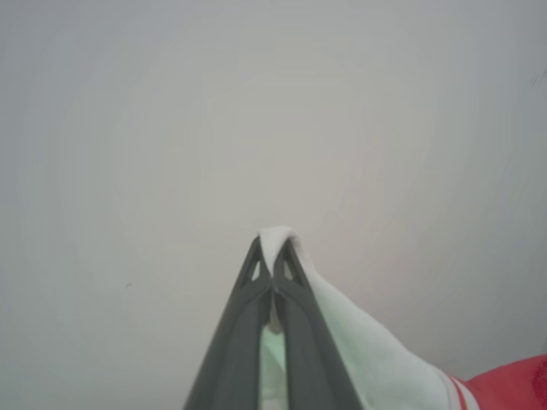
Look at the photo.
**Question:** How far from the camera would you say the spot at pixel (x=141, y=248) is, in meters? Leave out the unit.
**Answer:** 0.311

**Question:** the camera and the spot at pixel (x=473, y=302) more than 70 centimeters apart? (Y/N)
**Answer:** N

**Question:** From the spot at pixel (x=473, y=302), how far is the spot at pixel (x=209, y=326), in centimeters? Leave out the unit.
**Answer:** 37.7

